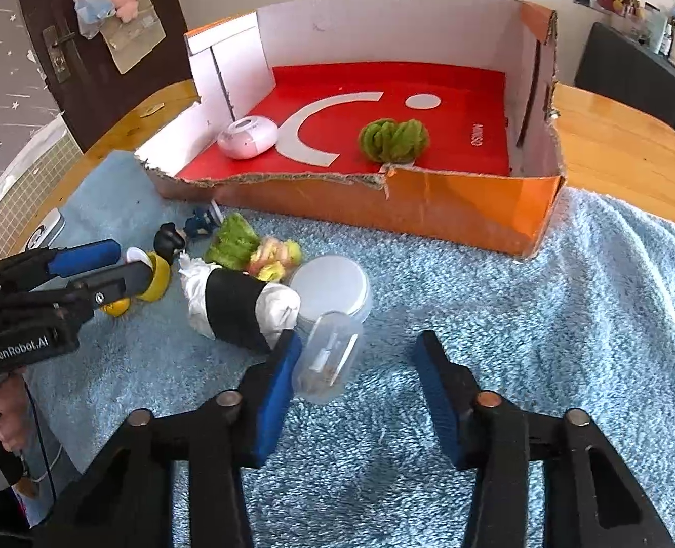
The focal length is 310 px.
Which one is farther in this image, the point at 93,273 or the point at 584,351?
the point at 93,273

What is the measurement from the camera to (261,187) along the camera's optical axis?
158mm

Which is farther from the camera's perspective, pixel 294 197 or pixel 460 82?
pixel 460 82

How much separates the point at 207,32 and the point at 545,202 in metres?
0.297

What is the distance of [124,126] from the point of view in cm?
42.2

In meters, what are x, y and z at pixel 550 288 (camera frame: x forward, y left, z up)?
(0.128, -0.105, -0.008)

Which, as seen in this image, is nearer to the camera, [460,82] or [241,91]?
[460,82]

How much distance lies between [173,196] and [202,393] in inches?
6.25

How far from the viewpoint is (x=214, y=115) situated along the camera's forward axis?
0.259 metres

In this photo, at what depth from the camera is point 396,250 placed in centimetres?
15.6

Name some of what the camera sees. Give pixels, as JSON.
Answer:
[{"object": "clear capsule", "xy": [328, 362]}]

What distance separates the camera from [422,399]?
0.115 m

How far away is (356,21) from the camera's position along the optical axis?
23.3cm

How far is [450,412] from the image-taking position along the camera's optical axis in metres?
0.072

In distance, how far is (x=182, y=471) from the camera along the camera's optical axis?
111 millimetres

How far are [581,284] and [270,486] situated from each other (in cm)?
17.3

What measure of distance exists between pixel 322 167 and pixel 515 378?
0.563 feet

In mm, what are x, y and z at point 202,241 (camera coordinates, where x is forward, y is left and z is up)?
(190, 88, 21)
